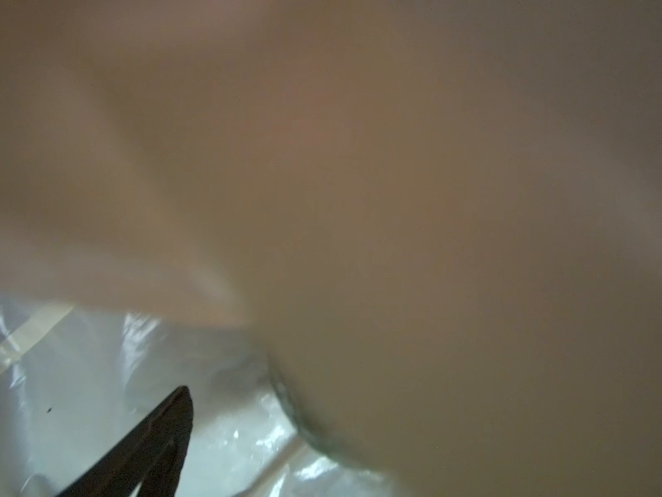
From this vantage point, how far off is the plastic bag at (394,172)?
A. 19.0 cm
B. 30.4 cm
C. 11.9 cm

C

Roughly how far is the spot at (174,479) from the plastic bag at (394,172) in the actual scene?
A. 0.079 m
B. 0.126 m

B

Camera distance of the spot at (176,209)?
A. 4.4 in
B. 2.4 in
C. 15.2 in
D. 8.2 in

A

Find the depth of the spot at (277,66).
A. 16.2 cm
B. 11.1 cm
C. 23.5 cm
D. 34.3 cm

B

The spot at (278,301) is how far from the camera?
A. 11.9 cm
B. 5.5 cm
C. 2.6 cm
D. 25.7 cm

A

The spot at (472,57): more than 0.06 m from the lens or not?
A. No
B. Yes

B

